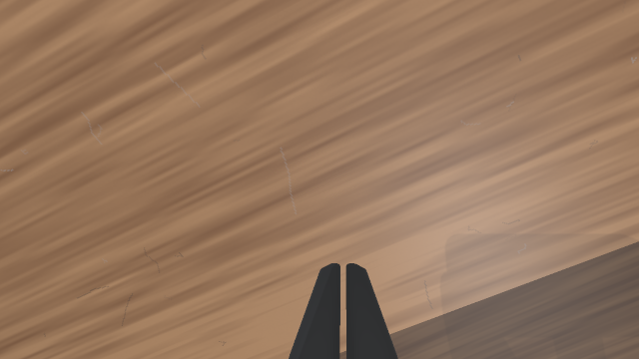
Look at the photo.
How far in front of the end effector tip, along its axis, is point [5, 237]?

It's 11.5 centimeters.

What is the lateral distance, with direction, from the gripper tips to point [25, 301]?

Something like 13.2 centimeters left.

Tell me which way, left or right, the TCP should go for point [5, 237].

It's left for point [5, 237].

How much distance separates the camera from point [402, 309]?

26.5 centimeters, roughly.

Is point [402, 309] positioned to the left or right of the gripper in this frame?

My answer: right.

